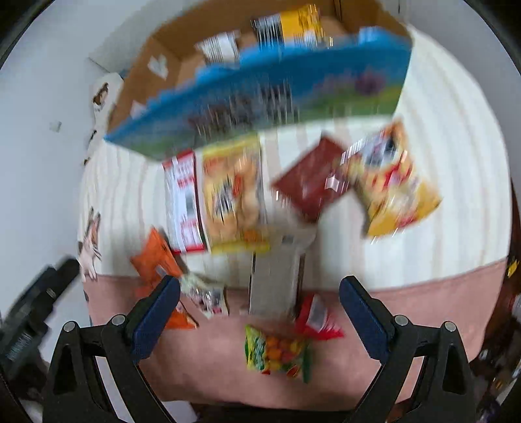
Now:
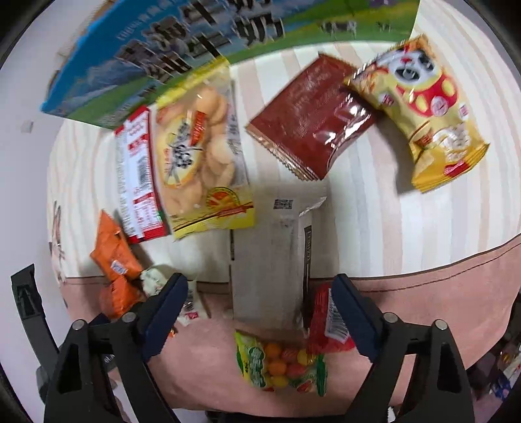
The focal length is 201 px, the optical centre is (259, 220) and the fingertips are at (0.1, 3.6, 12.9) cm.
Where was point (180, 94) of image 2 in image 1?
[223, 153]
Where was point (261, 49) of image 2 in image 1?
[282, 123]
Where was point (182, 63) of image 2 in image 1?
[225, 129]
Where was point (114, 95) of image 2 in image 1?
[168, 140]
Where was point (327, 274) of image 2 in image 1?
[312, 288]
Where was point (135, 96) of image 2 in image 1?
[183, 142]
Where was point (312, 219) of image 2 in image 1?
[305, 250]
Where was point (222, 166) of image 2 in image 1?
[251, 212]
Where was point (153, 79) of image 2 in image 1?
[201, 135]
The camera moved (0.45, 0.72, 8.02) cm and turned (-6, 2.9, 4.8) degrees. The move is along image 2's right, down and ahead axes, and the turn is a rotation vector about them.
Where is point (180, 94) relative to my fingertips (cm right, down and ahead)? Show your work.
In image 1: (223, 153)
Lens distortion: too large to triangulate
Depth by eye ≈ 14.2 cm
Right of the camera ≈ -6.9 cm
Down from the camera ≈ -11.2 cm
Offset = (right, down, depth) − fingertips = (-6.9, -11.2, 14.2) − (0.1, 3.6, 12.9) = (-7.0, -14.8, 1.3) cm
Between the fingers? no
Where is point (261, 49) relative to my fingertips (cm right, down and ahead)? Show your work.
In image 1: (282, 123)
Lens distortion: too large to triangulate
Depth by eye ≈ 11.7 cm
Right of the camera ≈ 0.2 cm
Down from the camera ≈ -13.7 cm
Offset = (right, down, depth) − fingertips = (0.2, -13.7, 11.7) − (0.1, 3.6, 12.9) = (0.1, -17.3, -1.2) cm
Between the fingers? no
